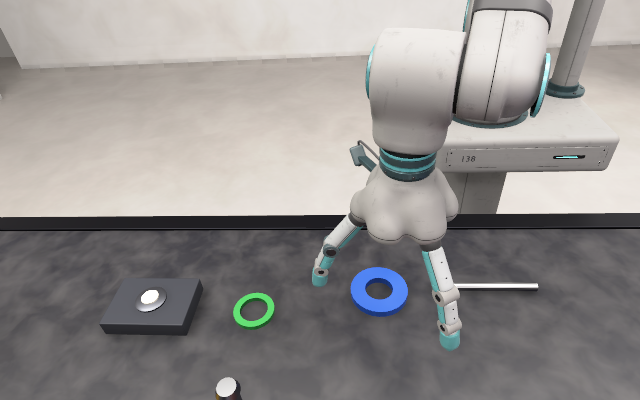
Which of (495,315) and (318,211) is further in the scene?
(318,211)

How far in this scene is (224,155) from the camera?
252.7cm

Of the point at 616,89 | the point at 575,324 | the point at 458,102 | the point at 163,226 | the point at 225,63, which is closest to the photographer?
the point at 458,102

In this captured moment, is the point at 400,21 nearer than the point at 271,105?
No

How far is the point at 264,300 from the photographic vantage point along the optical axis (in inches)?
25.65

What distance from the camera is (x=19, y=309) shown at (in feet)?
2.226

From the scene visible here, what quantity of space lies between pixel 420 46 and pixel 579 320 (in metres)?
0.494

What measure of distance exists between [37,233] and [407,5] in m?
3.418

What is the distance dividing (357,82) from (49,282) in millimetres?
2888

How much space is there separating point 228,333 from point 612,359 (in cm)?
53.4

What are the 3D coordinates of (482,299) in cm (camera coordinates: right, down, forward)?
(25.3, 15.5, 63.7)

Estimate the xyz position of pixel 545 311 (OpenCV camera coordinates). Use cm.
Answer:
(33.7, 16.7, 61.3)

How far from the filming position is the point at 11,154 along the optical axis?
2705 millimetres

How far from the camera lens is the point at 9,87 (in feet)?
12.078

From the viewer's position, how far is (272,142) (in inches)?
102.98

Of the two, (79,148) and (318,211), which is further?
(79,148)

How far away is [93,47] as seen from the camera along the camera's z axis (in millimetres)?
3874

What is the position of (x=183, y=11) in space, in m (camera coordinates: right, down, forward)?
(-1.206, -1.666, 3.621)

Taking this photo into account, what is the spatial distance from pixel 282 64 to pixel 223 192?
1.908m

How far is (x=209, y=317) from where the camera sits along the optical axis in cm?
64.2

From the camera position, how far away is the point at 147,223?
82.5 cm

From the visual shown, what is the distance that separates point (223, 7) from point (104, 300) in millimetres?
3470

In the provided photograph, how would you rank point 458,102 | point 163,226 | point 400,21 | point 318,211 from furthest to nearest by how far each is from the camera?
point 400,21
point 318,211
point 163,226
point 458,102
